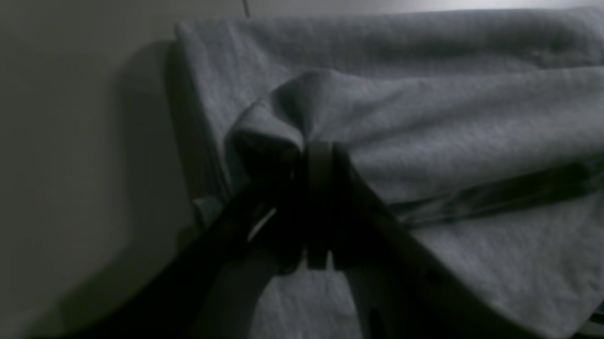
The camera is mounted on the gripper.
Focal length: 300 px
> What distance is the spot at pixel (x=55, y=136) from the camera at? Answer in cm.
11.0
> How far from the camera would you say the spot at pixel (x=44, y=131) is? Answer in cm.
10.9
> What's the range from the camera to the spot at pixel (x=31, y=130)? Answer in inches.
4.3
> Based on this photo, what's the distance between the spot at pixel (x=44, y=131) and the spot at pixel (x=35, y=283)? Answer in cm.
5.3
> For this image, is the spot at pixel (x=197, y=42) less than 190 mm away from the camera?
Yes
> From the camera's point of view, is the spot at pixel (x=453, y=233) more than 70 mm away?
Yes
